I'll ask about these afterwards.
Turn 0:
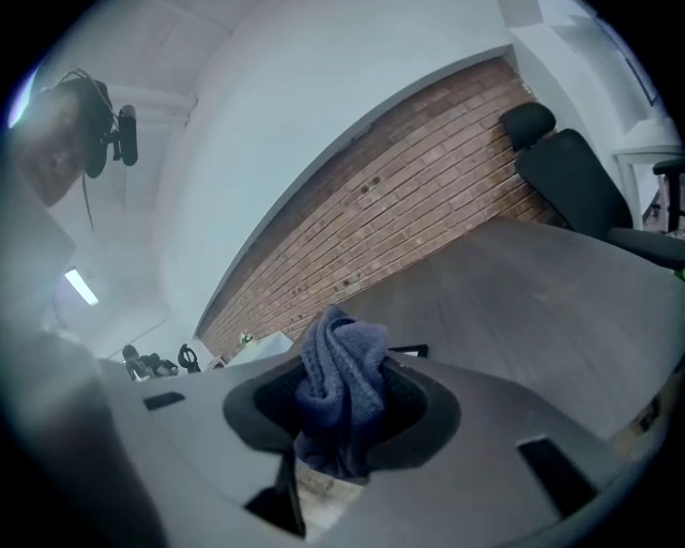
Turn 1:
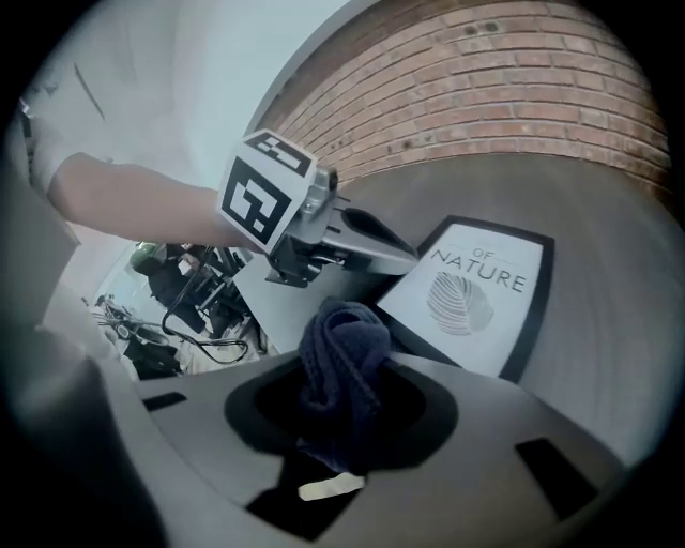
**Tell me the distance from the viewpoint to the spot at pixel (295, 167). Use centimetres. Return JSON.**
{"result_cm": 10.6}

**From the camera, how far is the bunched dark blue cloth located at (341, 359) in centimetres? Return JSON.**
{"result_cm": 8.1}

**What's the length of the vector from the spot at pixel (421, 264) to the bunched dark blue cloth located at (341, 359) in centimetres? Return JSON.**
{"result_cm": 15.3}

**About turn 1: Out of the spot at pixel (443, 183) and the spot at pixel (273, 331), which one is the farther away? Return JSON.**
{"result": "spot at pixel (443, 183)"}

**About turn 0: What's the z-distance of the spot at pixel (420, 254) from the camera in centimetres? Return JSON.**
{"result_cm": 75.5}

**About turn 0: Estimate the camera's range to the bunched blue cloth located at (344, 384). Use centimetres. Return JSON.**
{"result_cm": 7.7}

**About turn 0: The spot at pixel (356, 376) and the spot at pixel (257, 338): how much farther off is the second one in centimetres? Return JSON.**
{"result_cm": 156.2}

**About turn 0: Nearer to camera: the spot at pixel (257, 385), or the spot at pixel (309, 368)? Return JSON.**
{"result": "spot at pixel (257, 385)"}

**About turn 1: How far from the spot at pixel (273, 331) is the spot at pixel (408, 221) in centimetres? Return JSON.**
{"result_cm": 30.1}

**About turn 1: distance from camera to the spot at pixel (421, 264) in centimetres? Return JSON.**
{"result_cm": 18.5}

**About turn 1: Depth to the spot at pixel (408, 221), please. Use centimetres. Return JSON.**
{"result_cm": 28.4}

